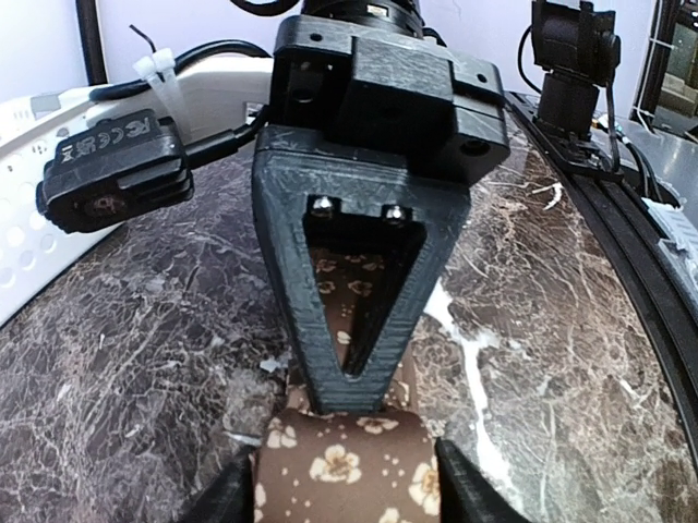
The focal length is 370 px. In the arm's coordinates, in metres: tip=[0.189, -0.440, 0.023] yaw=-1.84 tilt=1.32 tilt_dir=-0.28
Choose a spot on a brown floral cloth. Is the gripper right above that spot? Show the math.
Brown floral cloth: pixel (340, 467)
Spot straight below the gripper: (348, 461)
Offset right in the image ≈ -0.003 m
Offset up in the image ≈ -0.012 m
Image right, in the arm's axes = (cos(yaw), sin(yaw)) = (cos(-1.84), sin(-1.84)) = (-0.266, -0.964)
Image up, in the arm's axes = (-sin(yaw), cos(yaw)) = (0.964, -0.266)
Move = offset right × image right + offset up × image up = -0.003 × (-0.266, -0.964) + (-0.012) × (0.964, -0.266) = (-0.011, 0.006) m
New position = tip + move = (0.189, -0.440) + (-0.011, 0.006) = (0.178, -0.434) m
Length of the move = √((-0.011)² + 0.006²) = 0.013 m
Lined up (within 0.02 m)? 0.013 < 0.02, so yes
